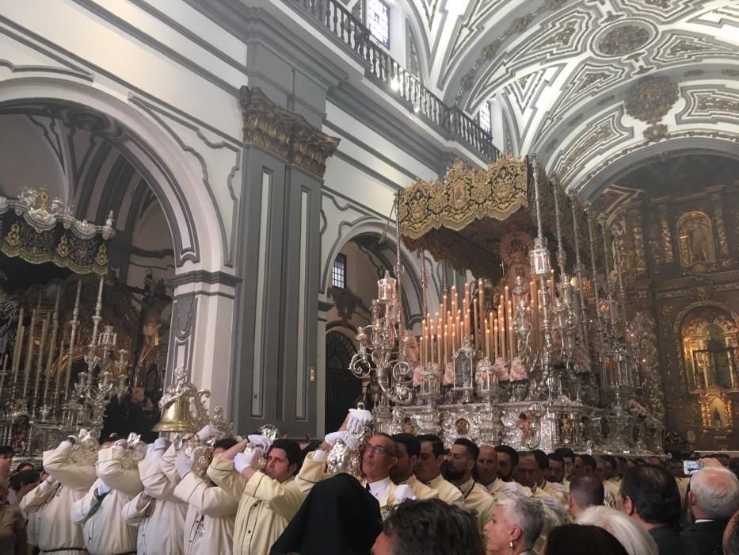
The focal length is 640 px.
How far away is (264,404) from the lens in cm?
771

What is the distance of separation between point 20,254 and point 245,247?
252 centimetres

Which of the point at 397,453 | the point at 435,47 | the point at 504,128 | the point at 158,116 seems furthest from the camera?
the point at 504,128

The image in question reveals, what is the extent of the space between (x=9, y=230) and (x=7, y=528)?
518cm

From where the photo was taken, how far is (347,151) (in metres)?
10.5

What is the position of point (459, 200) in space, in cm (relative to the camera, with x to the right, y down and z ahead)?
(119, -103, 853)

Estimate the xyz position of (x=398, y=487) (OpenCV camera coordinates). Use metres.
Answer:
(0.13, 0.99, 3.02)

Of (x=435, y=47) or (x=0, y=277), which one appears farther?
(x=435, y=47)

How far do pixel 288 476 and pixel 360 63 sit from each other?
812 centimetres

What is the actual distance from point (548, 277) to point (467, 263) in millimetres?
1721

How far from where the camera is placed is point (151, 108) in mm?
7297

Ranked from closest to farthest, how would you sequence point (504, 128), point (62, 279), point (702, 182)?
point (62, 279) < point (504, 128) < point (702, 182)

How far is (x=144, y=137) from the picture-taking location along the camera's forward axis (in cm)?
729

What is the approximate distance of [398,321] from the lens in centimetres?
788

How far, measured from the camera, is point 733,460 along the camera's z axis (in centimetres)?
516

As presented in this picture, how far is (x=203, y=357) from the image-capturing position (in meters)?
7.43

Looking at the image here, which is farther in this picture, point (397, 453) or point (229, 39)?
point (229, 39)

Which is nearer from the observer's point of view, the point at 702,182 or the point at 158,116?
the point at 158,116

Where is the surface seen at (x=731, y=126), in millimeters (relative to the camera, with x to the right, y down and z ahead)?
(9068, -3780, 16078)

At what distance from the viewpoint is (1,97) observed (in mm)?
6023

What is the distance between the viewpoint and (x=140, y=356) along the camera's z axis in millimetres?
10023

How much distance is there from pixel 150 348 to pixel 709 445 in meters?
14.1

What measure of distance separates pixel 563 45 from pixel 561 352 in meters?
9.21
